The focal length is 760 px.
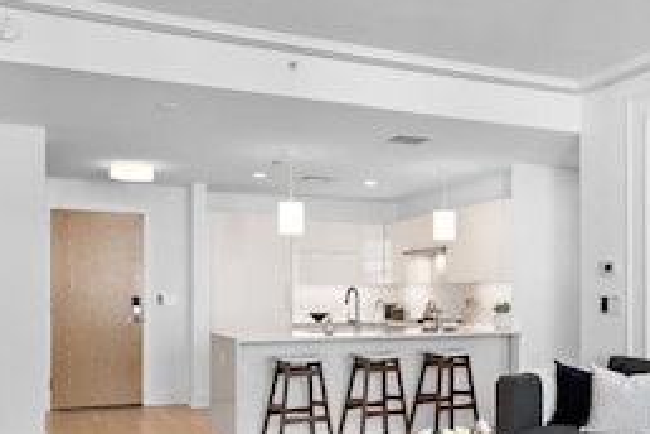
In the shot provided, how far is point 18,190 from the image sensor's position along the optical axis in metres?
5.64

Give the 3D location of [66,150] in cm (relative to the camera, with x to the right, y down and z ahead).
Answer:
(-215, -53, 675)

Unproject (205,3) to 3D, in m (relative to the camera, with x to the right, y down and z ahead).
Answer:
(-0.63, -1.13, 4.37)

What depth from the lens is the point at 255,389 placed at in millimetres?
5916

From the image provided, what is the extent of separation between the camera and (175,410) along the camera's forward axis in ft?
26.5

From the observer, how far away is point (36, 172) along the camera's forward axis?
5702 millimetres

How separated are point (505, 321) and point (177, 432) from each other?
3.28 m

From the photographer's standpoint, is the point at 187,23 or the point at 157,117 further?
the point at 157,117

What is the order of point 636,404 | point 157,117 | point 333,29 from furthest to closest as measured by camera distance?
point 157,117, point 333,29, point 636,404

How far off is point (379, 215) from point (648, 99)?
195 inches

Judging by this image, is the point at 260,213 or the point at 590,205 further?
the point at 260,213

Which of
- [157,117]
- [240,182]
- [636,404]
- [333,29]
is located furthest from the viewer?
[240,182]

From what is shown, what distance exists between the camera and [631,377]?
4.17m

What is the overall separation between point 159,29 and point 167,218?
429cm

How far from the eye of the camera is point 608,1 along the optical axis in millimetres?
4234

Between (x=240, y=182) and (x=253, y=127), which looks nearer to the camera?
(x=253, y=127)

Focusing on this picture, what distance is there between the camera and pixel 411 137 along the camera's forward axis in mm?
6042

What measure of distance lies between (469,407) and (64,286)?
452 centimetres

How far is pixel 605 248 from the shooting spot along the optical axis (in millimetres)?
5481

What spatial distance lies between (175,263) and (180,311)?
1.77 ft

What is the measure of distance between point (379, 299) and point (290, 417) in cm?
392

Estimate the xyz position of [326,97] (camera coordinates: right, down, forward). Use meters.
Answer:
(0.03, -0.76, 5.06)

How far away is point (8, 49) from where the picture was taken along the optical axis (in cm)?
434
